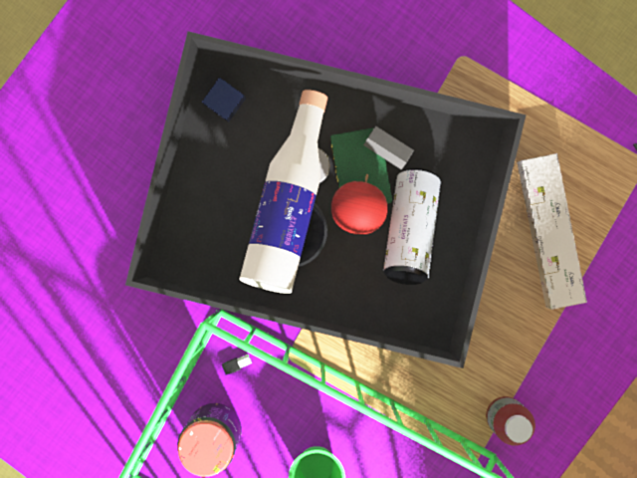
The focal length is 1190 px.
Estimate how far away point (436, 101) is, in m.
1.396
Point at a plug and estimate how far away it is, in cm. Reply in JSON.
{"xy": [236, 364], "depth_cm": 148.2}
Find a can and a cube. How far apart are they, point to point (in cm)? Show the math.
Can: at (412, 226), depth ≈ 141.1 cm
Cube: at (224, 100), depth ≈ 145.0 cm
Offset in the image plane ≈ 27.3 cm
Depth offset = 145.0 - 141.1 = 3.9 cm
Straight-line distance = √(offset in the image plane² + depth offset²) = √(27.3² + 3.9²) = 27.6 cm
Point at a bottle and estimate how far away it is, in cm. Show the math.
Position in the image: (511, 420)
Edges: (496, 434), (523, 407)
Size in the image = √((523 - 496)² + (434 - 407)²) = 38 px
Physical size ≈ 4.6 cm
Depth = focal length × physical size / size in the image = 1190 × 4.6 / 38 = 144.1 cm
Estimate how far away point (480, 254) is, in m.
1.420
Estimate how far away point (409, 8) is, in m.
1.491
